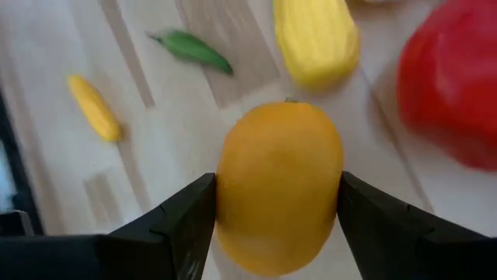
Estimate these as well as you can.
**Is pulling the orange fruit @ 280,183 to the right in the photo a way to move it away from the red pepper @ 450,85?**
no

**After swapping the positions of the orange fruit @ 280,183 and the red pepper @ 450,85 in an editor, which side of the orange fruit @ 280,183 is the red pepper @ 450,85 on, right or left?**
left

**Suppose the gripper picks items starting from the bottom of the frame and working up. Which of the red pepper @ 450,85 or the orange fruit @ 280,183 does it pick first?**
the orange fruit

